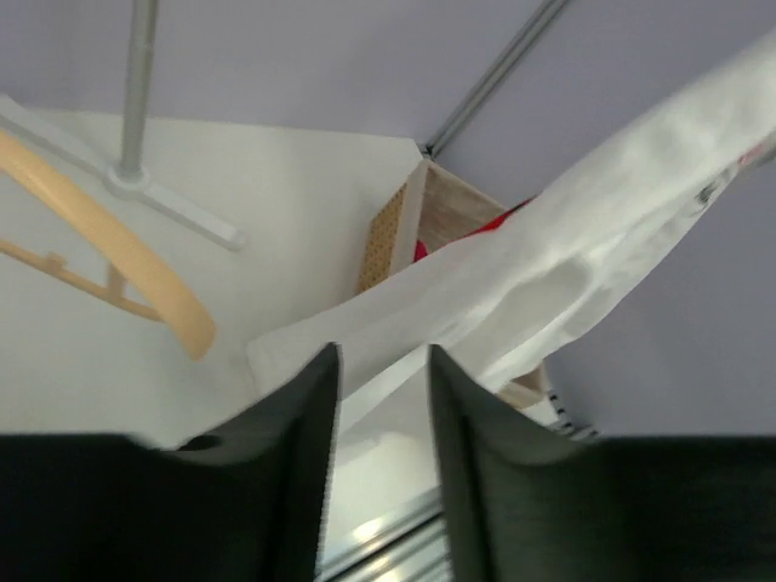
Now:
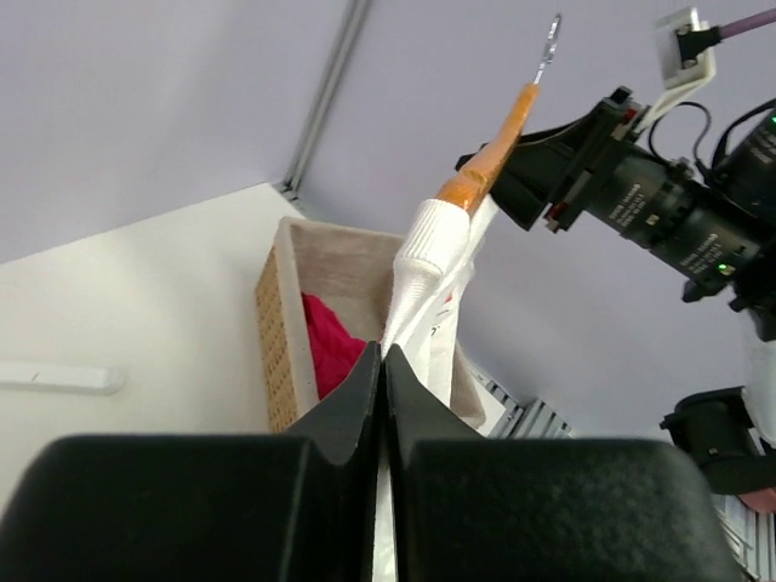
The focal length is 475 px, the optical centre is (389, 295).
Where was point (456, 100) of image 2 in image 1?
[620, 109]
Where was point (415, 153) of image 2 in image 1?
[560, 150]
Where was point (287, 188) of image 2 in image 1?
[428, 151]
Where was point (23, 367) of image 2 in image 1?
[178, 200]
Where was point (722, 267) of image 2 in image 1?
moved
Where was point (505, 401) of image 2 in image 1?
[559, 413]
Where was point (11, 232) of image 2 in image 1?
[206, 95]
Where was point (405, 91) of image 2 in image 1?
[573, 89]
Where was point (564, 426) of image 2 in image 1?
hidden
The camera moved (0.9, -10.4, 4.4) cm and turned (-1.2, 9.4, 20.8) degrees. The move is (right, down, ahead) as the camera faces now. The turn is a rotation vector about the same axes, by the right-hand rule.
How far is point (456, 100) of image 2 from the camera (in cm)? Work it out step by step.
Same point in image 1: (620, 109)
Lens distortion: small
Without the rotation = (620, 109) rotated by (1.2, -9.4, -20.8) degrees = (456, 54)
Shift in y = 54 - 100 = -46 px
Pixels from centre = 54 - 295 = -241 px
Depth = (focal length * move down - pixels from centre * move ahead) / shift = (475 * (-10.4) - (-241) * 4.4) / (-46) = (-4940 - (-1060.4)) / (-46) = -3879.6 / (-46) = 84.3 cm
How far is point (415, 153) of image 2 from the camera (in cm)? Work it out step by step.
Same point in image 1: (560, 150)
Lens distortion: small
Without the rotation = (560, 150) rotated by (1.2, -9.4, -20.8) degrees = (417, 108)
Shift in y = 108 - 153 = -45 px
Pixels from centre = 108 - 295 = -187 px
Depth = (focal length * move down - pixels from centre * move ahead) / shift = (475 * (-10.4) - (-187) * 4.4) / (-45) = (-4940 - (-822.8)) / (-45) = -4117.2 / (-45) = 91.5 cm
